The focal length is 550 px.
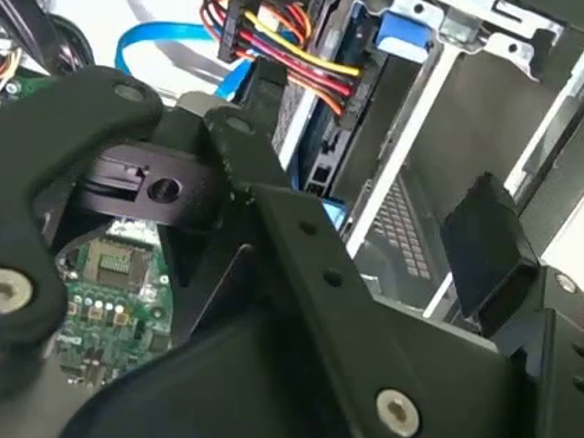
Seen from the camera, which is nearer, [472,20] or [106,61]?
[472,20]

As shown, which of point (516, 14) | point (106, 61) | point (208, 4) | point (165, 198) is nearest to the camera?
point (165, 198)

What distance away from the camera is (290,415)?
67 millimetres

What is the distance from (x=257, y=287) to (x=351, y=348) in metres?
0.023

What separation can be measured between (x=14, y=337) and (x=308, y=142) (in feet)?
0.519

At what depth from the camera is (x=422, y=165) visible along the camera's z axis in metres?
0.333

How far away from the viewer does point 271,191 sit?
0.092m

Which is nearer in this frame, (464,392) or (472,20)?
(464,392)

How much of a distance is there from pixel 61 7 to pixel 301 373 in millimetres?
316

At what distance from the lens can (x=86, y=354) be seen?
452mm

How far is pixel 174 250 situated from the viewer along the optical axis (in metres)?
0.107

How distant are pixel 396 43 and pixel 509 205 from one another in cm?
6.8

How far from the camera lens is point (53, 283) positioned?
0.216 ft

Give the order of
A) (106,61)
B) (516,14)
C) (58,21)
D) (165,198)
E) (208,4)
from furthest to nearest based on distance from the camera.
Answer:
(106,61) → (58,21) → (208,4) → (516,14) → (165,198)

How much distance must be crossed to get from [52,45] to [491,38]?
17.0 centimetres

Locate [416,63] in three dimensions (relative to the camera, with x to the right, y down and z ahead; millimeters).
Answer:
(43, -54, 183)

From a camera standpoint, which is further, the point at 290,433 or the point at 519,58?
the point at 519,58

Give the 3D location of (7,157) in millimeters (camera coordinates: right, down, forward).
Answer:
(-38, -8, 77)

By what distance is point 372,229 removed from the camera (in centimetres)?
28.3

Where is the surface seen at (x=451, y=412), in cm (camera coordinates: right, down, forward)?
(2.2, 2.6, 7.5)

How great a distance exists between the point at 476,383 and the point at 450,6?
131mm

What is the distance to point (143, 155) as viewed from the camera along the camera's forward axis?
9.4cm

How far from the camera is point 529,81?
22.5cm
